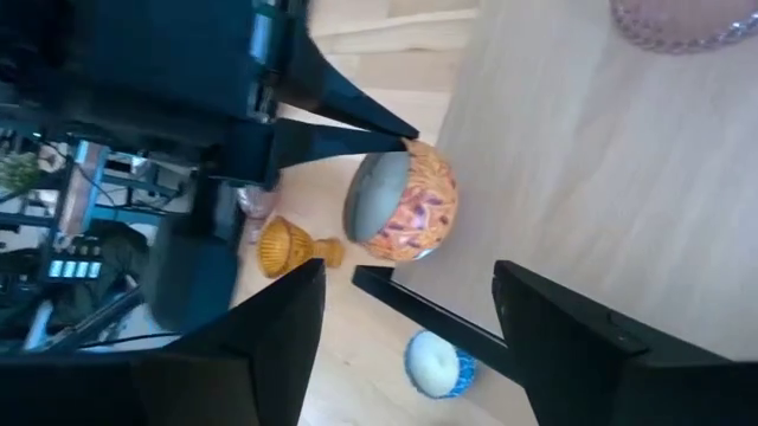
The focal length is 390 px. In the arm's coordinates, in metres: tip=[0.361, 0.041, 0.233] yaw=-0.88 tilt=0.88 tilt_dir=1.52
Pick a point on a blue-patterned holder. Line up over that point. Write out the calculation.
Blue-patterned holder: pixel (464, 372)
Spot straight below the gripper: (542, 280)
Error right in the picture ≈ -0.110 m
Error up in the picture ≈ -0.075 m
Picture right, in the arm's axes = (cos(yaw), sin(yaw)) = (cos(-0.88), sin(-0.88)) = (0.637, -0.771)
Picture up, in the arm's axes = (-sin(yaw), cos(yaw)) = (0.771, 0.637)
Move = error right × picture right + error up × picture up = -0.110 × (0.637, -0.771) + (-0.075) × (0.771, 0.637) = (-0.128, 0.037) m
New position = tip + move = (0.361, 0.041) + (-0.128, 0.037) = (0.233, 0.078) m
Length of the move = √((-0.128)² + 0.037²) = 0.133 m
Already lined up (within 0.02 m)? 0.133 ≥ 0.02, so no
